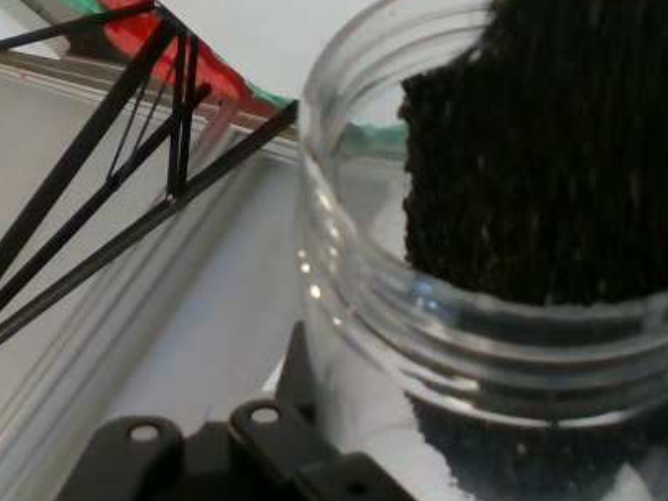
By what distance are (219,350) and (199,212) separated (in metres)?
0.206

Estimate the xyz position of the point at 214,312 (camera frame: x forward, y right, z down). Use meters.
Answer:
(1.106, -0.134, 0.070)

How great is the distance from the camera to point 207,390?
104.0cm

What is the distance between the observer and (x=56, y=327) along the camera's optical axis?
123.5 cm

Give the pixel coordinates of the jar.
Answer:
(345, 225)

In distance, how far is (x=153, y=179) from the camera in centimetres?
132.8

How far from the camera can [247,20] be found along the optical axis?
72.0 centimetres

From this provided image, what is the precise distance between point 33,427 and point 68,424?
0.128 ft

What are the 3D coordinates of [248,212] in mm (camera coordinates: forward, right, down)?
(1175, -101, -45)

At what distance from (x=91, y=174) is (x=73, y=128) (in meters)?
0.318

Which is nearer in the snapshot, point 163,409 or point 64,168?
point 64,168

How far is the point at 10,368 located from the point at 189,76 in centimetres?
57.7

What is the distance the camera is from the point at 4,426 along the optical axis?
110.0cm

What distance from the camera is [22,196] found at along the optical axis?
174.3 centimetres

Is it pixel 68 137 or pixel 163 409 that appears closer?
pixel 163 409

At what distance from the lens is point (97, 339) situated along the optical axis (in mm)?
1137

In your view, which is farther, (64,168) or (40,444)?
(40,444)

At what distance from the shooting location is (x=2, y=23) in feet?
4.257
